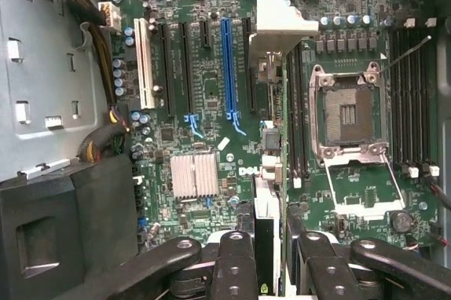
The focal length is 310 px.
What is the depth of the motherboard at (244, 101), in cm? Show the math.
True span ≈ 30.6 cm
Edge pixels: (129, 106), (434, 95)
Apparent span = sqrt((434 - 129)^2 + (106 - 95)^2) = 305 px
Distance = focal length * true span / apparent span = 310 * 30.6 / 305 = 31.1 cm
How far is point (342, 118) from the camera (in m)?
0.309
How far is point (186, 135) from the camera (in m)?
0.311
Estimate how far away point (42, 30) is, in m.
0.216
